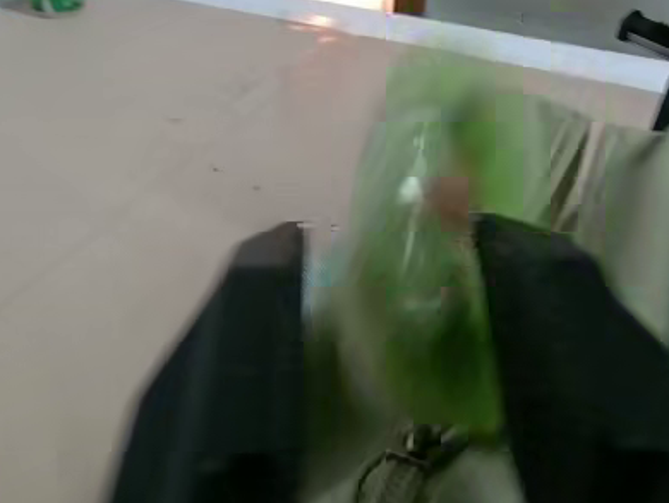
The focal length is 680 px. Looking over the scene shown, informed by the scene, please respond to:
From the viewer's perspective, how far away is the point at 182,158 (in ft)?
1.56

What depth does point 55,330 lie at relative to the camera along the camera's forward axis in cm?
34.2

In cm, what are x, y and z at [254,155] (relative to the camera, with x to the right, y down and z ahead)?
(-5.6, -6.9, 48.1)

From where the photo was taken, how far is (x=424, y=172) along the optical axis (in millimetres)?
99

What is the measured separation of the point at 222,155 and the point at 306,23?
0.980 feet

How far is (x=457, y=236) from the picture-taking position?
0.10m

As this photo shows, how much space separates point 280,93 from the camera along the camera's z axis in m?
0.56

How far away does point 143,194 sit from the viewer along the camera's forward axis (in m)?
0.44

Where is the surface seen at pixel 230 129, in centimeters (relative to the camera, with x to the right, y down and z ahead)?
(-7.8, -9.3, 51.1)

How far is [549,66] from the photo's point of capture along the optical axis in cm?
65.0

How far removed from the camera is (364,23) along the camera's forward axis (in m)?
0.72

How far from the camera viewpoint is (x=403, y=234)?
0.10m

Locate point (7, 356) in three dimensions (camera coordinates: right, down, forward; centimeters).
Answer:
(-15.7, 5.0, 32.7)
